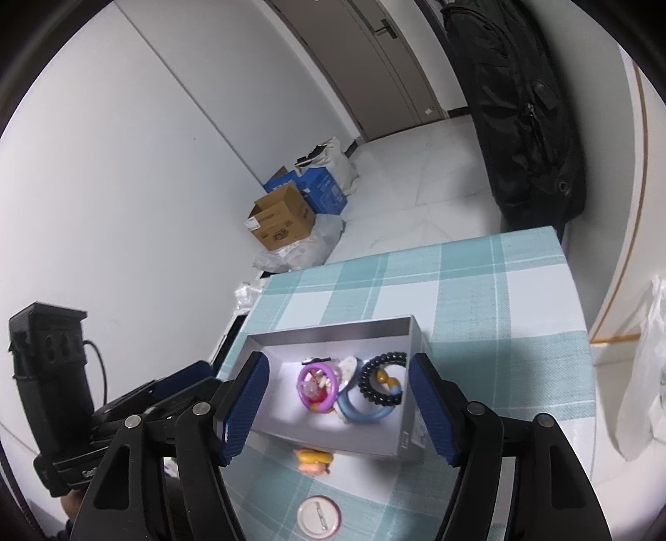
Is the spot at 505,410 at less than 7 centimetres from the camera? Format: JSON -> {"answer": false}
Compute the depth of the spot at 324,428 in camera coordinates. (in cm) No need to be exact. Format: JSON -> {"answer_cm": 21}
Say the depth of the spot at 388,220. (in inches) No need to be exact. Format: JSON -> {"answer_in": 46}
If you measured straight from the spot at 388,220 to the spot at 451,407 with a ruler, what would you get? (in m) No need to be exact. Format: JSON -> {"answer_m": 1.17}
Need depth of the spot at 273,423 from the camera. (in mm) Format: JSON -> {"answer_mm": 241}
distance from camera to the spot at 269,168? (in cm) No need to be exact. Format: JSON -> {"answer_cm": 138}
